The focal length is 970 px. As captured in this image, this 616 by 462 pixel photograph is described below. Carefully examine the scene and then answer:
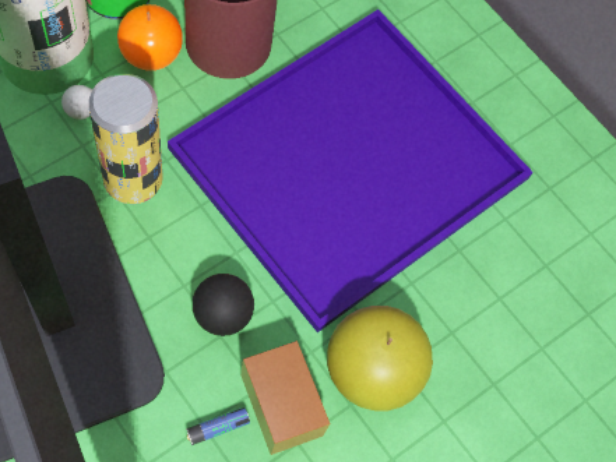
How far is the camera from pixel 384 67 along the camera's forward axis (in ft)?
3.041

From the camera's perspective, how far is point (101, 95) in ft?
2.405

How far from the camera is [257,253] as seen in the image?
82.6 cm

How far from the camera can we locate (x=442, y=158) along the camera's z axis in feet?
2.931

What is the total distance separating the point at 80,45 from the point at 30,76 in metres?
0.053

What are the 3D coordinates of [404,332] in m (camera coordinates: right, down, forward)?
(0.074, 0.078, 0.744)

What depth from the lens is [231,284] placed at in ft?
2.536

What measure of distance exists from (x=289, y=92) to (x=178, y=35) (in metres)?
0.116

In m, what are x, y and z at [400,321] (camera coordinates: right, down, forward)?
(0.071, 0.070, 0.751)

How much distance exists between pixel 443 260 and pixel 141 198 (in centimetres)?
27.0

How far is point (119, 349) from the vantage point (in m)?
0.781

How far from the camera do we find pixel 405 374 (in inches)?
28.98

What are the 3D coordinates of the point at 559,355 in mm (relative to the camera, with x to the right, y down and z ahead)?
(213, 106, 831)

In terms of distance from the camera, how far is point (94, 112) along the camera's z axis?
0.728 meters

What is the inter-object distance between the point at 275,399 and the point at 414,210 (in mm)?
230

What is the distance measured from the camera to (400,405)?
29.69 inches
